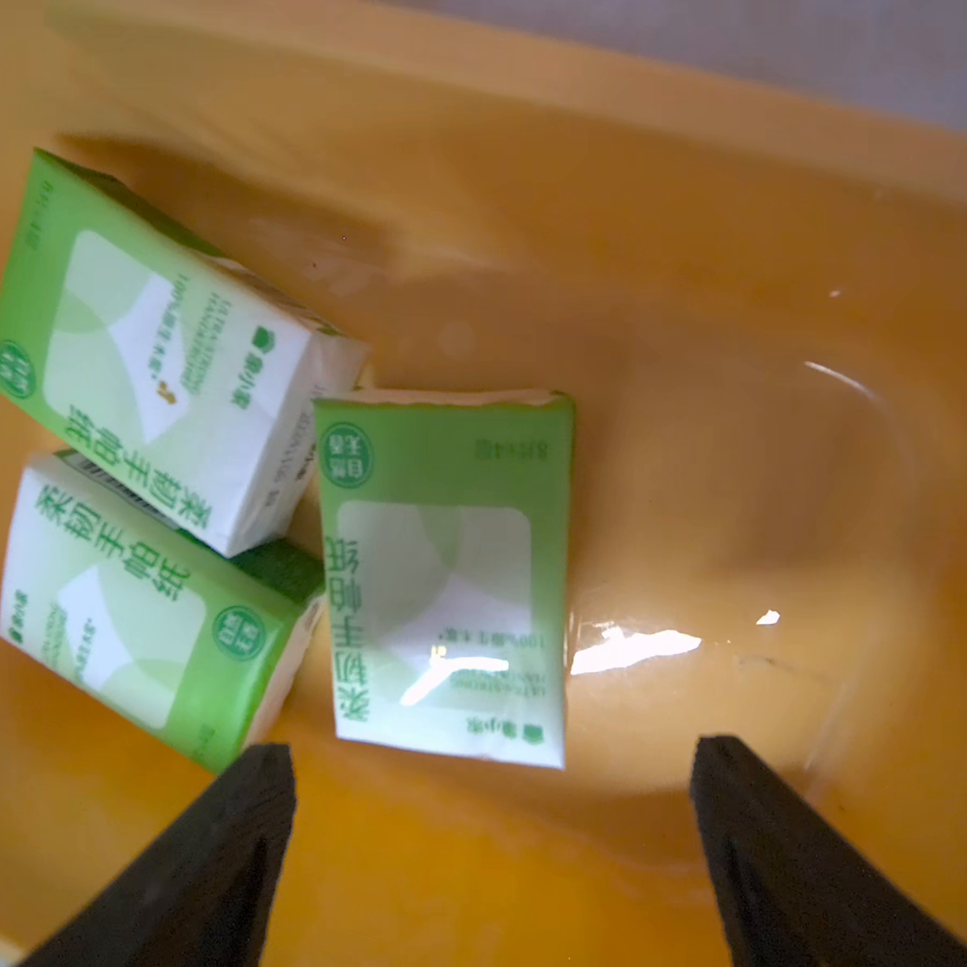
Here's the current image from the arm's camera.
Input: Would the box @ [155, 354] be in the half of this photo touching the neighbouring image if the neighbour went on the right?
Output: no
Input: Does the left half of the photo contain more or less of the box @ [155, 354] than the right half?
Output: more
